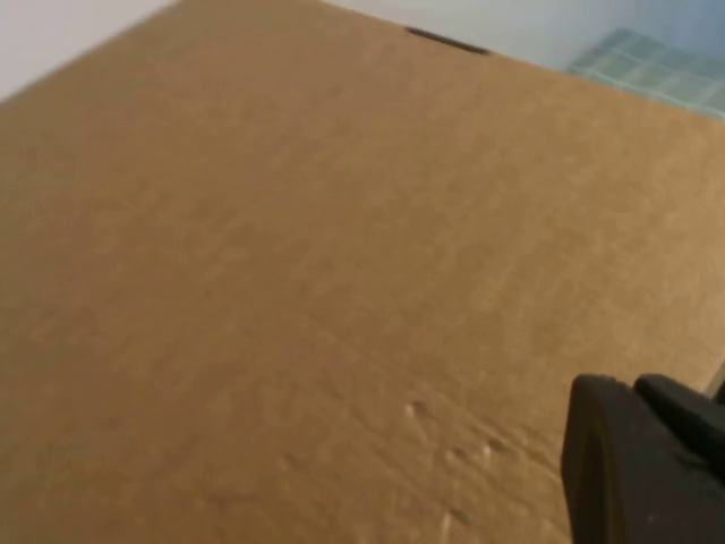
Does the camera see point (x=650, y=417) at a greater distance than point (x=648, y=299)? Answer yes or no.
No.

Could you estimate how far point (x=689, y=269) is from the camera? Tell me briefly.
Looks like 231 mm.

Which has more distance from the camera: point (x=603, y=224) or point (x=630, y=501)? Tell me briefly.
Point (x=603, y=224) is farther.

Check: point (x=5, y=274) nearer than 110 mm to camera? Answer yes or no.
No.

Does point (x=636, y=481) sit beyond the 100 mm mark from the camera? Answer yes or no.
No.

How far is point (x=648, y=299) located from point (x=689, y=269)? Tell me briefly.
Straight line: 20 mm.

